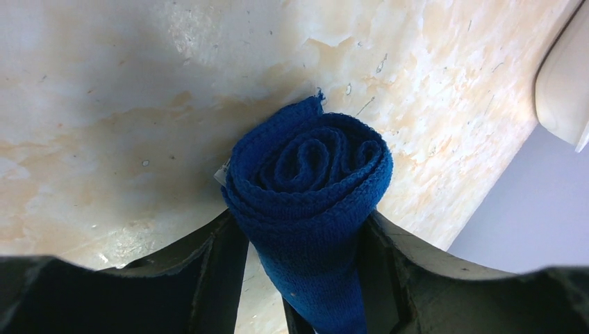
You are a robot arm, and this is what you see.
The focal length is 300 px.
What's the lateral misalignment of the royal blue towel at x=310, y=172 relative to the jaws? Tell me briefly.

0.004 m to the right, more or less.

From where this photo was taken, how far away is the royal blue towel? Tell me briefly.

About 0.123 m from the camera.

